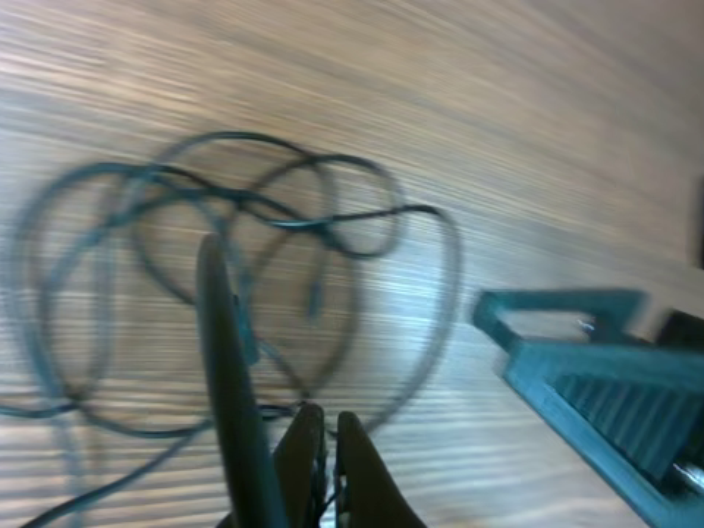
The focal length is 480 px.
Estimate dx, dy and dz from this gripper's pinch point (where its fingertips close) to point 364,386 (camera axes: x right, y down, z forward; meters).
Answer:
(0.012, 0.041, 0.196)

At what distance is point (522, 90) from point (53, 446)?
14.22 inches

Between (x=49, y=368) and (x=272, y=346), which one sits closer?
(x=49, y=368)

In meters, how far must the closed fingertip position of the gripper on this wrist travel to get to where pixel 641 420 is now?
0.117

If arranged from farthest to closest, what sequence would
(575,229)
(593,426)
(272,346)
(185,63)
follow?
1. (575,229)
2. (272,346)
3. (185,63)
4. (593,426)

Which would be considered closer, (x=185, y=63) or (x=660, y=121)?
(x=185, y=63)

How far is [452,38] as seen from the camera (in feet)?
1.031

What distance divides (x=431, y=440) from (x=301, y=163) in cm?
20.0

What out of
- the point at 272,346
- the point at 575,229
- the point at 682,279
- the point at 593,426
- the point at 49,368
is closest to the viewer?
the point at 593,426

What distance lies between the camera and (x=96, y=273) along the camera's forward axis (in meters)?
0.212

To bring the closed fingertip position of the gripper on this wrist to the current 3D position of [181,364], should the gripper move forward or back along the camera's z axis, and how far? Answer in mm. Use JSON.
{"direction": "forward", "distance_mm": 139}

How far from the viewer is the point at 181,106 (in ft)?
0.747

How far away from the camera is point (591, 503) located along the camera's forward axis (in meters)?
0.418

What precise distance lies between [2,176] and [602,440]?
24.8cm

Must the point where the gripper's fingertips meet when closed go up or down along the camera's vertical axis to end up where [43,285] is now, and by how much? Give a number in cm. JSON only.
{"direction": "up", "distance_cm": 2.5}

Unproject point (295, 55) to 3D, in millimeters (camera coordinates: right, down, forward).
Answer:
(-31, -114, 257)

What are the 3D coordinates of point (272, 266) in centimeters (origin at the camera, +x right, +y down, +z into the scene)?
(-4.3, 0.1, 25.6)

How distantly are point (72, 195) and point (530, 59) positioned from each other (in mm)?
318

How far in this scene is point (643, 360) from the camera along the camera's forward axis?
0.152 metres

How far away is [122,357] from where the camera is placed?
21.9cm

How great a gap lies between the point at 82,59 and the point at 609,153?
0.393 m

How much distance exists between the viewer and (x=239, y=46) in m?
0.241

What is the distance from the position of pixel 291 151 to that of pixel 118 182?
0.294ft

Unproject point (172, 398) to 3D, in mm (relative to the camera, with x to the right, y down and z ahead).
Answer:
(-89, 66, 232)

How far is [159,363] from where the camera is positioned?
0.747 ft

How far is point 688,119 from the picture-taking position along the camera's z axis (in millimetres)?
473

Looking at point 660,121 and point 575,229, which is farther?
point 660,121
